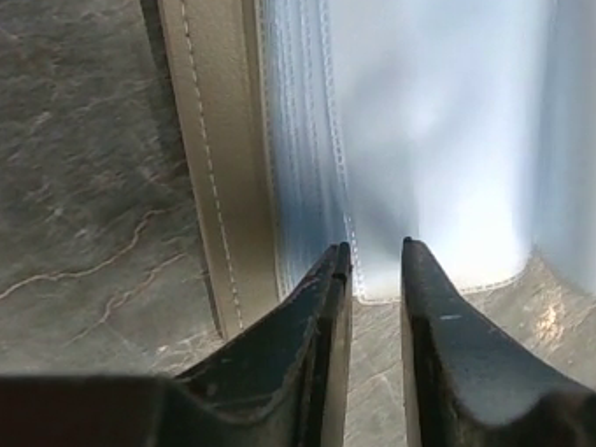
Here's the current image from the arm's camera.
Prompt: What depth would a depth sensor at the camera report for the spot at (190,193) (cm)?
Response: 13.5

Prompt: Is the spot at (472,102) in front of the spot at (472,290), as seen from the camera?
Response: Yes

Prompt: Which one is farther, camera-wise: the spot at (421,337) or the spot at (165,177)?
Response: spot at (165,177)

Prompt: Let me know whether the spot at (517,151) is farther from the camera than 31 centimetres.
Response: No

